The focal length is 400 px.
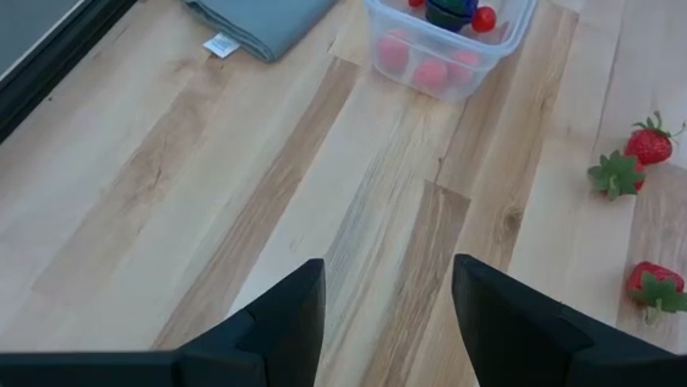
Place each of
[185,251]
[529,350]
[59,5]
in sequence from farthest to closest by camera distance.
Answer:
[59,5] → [185,251] → [529,350]

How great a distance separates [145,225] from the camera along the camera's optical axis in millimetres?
295

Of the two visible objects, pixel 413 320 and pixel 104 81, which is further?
pixel 104 81

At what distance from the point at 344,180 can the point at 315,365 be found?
0.773 feet

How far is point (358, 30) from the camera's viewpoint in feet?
1.277

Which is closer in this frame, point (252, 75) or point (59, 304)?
point (59, 304)

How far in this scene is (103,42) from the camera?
0.361m

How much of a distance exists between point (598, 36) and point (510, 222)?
247 millimetres

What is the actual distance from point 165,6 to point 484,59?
0.983 feet

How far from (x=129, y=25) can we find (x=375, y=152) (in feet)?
0.846

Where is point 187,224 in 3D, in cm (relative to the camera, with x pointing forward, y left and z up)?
(29.8, 11.6, -2.4)

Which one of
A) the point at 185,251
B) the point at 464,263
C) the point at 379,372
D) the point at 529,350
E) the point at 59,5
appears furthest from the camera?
the point at 59,5

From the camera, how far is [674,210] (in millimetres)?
330

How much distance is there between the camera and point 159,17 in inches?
14.86

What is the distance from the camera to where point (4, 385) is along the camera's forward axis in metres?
0.035

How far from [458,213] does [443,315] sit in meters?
0.082

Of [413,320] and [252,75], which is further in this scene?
[252,75]

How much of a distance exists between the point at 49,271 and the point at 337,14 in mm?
328

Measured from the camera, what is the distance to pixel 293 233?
11.83 inches

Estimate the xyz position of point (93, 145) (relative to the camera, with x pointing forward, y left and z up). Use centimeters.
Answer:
(31.9, 20.0, 3.8)

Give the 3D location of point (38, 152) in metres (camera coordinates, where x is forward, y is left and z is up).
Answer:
(0.314, 0.239, 0.032)

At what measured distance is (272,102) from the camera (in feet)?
1.142

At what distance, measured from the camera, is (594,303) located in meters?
0.293
